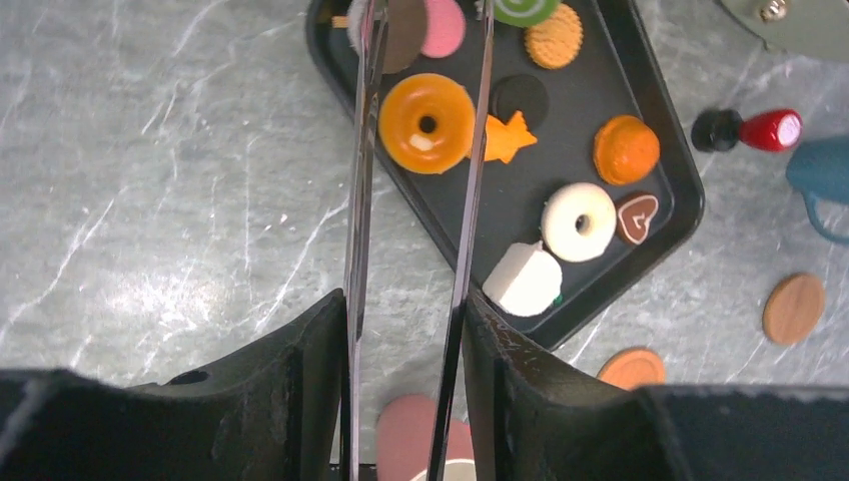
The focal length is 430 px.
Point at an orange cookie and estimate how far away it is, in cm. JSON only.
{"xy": [556, 35], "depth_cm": 33.8}
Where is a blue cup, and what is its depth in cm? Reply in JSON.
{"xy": [818, 167], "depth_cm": 43.1}
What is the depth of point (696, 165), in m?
0.425
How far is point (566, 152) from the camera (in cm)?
37.9
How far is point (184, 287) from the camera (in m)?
0.314
